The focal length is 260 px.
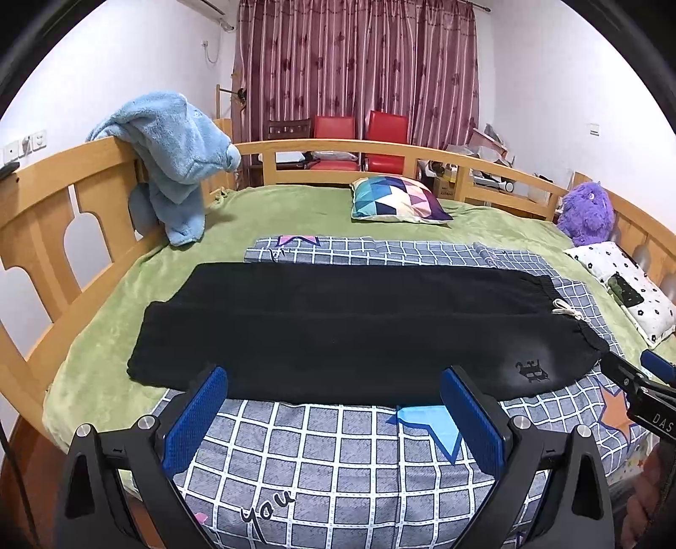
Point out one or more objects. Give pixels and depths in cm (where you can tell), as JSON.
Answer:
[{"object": "grey checked blanket", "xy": [338, 456], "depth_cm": 26.1}, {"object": "wooden rail", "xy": [55, 220]}, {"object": "blue plush blanket", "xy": [178, 152], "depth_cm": 51.4}, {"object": "emblem", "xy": [530, 370], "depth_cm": 34.4}]

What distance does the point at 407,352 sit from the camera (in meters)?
0.38

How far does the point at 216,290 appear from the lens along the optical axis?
0.50 m

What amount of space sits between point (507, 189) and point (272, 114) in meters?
2.27

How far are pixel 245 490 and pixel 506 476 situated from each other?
0.28 m

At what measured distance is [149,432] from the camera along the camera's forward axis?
59 mm

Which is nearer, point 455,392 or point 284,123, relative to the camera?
point 455,392

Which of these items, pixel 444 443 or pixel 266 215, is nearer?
pixel 444 443

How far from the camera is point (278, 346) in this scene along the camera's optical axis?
0.38m

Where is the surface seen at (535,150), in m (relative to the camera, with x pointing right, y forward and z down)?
(1.604, 1.361, -1.145)

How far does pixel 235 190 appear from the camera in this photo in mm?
1183

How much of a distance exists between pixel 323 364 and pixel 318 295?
0.18 metres

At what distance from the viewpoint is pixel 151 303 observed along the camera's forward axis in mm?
380

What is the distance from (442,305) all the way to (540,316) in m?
0.23

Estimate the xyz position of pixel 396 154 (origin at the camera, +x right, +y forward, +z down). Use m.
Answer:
(0.281, 1.032, -0.627)

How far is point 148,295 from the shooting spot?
49.4 cm

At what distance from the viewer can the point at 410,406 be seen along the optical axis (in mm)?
316

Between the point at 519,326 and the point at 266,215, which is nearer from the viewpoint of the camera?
the point at 519,326
